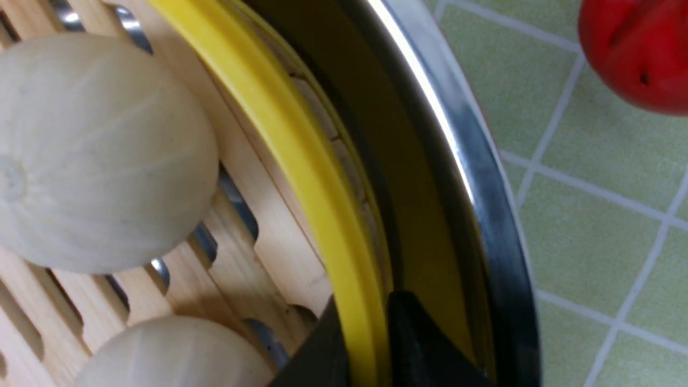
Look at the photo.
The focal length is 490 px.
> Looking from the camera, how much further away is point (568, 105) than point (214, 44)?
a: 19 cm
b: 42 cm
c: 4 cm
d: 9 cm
d
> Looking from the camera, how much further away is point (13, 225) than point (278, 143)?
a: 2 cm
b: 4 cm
a
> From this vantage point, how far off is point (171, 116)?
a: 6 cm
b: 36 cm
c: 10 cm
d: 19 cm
c
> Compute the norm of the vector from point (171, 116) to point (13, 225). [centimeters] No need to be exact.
4 cm
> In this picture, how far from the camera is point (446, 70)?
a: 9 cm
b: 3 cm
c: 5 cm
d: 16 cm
a
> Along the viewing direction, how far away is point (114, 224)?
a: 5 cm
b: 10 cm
b
